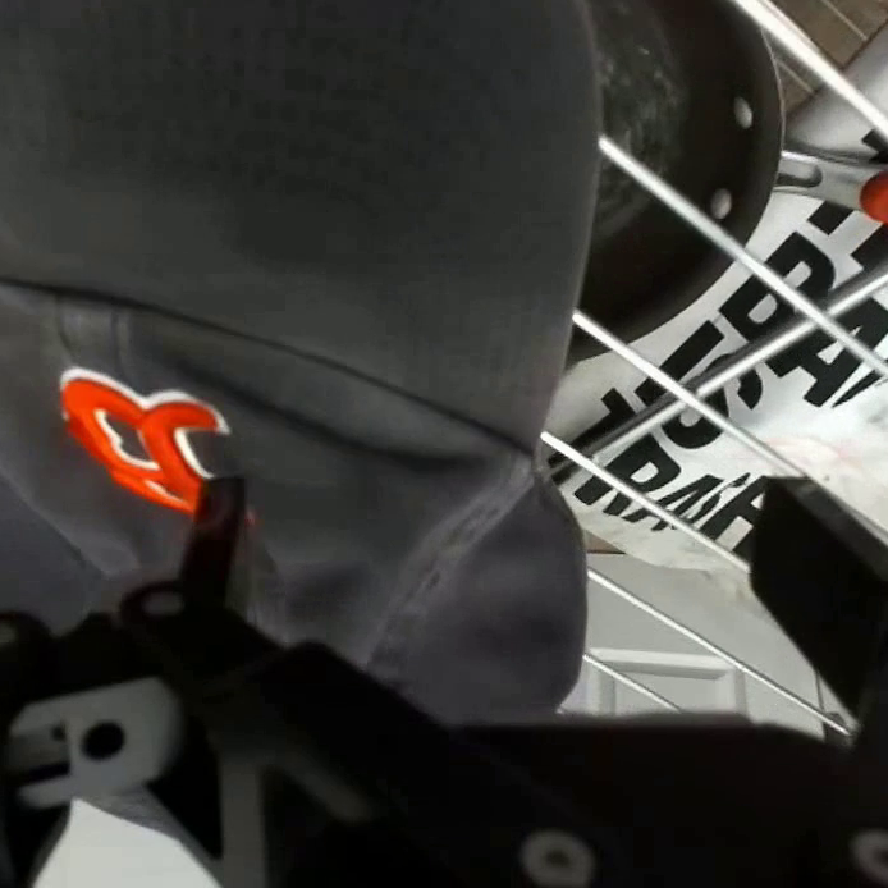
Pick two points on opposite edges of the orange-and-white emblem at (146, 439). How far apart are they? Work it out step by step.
Real size: about 2.7 cm
Opposite edges: (62, 406), (197, 460)
Apparent size = sqrt((197 - 62)^2 + (460 - 406)^2) = 145 px
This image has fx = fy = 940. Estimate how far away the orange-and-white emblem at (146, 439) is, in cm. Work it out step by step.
Distance = focal length * real size / apparent size = 940 * 2.7 / 145 = 17.5 cm
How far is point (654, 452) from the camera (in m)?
0.533
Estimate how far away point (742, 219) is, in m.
0.466
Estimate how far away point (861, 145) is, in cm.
42.8
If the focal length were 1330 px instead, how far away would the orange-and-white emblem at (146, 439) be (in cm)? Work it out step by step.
Distance = focal length * real size / apparent size = 1330 * 2.7 / 145 = 24.8 cm
